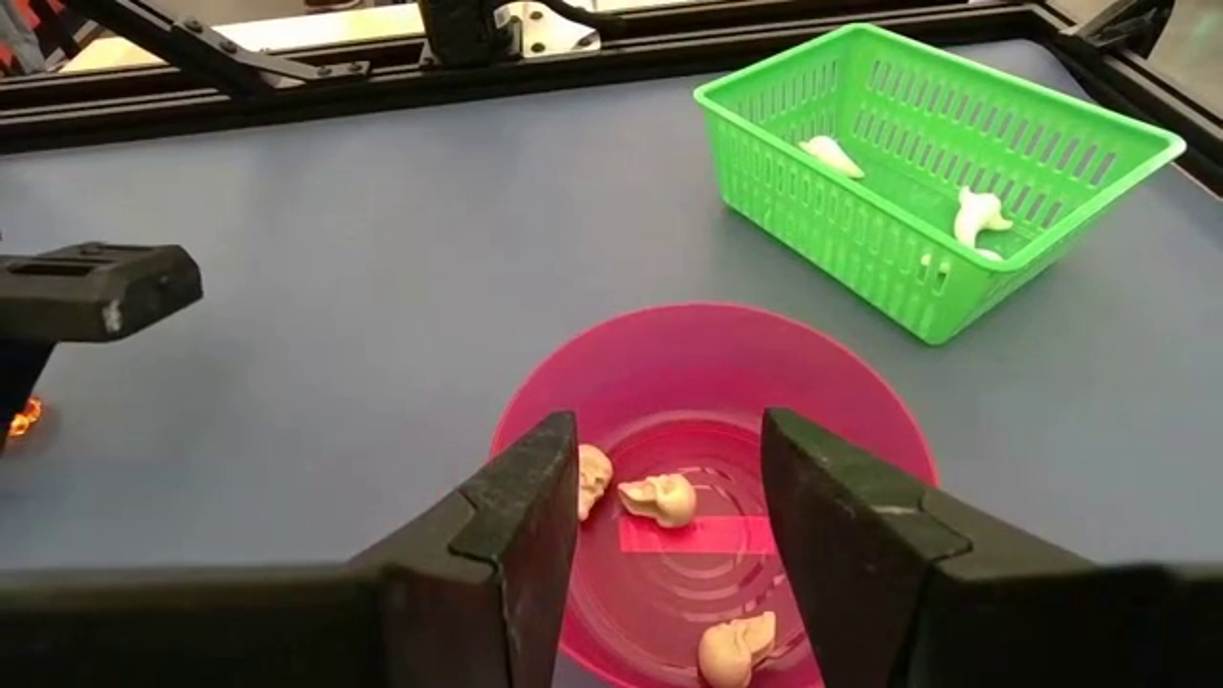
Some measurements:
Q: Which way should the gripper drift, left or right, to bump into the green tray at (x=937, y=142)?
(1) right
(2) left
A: (1)
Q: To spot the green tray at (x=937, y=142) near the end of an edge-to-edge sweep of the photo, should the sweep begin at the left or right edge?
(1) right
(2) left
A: (2)
